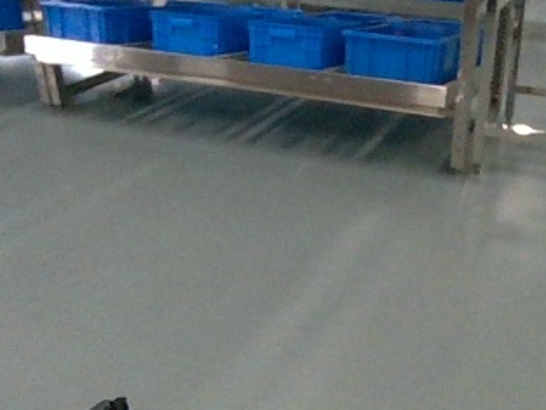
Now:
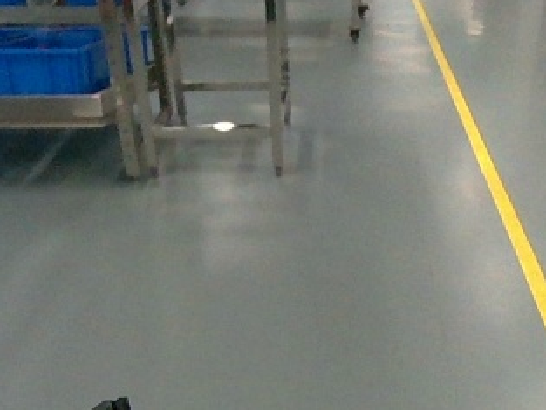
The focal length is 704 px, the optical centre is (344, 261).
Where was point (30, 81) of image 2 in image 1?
[387, 65]
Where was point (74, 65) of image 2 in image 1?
[429, 55]
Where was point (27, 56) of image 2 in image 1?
[389, 42]
